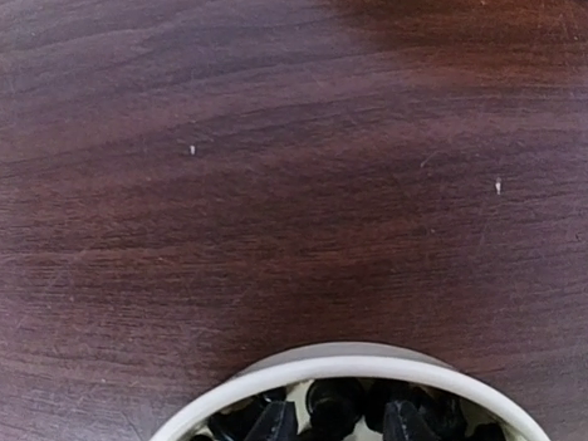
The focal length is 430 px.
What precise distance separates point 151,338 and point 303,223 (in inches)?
2.59

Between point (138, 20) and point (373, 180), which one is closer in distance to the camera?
point (373, 180)

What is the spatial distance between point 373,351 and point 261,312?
37 mm

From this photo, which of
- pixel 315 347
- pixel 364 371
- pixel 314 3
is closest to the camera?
pixel 364 371

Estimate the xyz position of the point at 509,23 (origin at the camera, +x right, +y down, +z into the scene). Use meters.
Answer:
(0.085, -0.079, 0.142)

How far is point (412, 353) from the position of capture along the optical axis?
125 millimetres

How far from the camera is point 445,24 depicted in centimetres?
14.5

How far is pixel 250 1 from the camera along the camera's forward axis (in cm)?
15.5

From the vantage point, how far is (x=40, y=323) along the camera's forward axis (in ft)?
0.469

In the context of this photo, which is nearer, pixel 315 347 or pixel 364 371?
pixel 364 371

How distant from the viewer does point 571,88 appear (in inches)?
5.34

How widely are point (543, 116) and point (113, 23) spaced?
0.591 ft

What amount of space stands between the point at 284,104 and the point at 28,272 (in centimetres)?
12.0

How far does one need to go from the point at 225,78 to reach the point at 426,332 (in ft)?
0.370

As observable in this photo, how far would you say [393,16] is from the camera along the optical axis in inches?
5.81

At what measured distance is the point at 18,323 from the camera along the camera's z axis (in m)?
0.144

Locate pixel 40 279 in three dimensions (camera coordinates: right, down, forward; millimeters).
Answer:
(-99, 24, 146)

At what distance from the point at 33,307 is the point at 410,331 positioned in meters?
0.140

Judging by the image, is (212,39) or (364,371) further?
(212,39)

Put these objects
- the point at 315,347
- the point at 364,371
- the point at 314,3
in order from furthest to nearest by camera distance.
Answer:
1. the point at 314,3
2. the point at 315,347
3. the point at 364,371

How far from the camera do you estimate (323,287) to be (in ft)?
0.441

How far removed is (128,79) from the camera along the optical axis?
0.508 ft

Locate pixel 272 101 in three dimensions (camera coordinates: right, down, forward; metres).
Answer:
(-0.008, -0.042, 0.147)
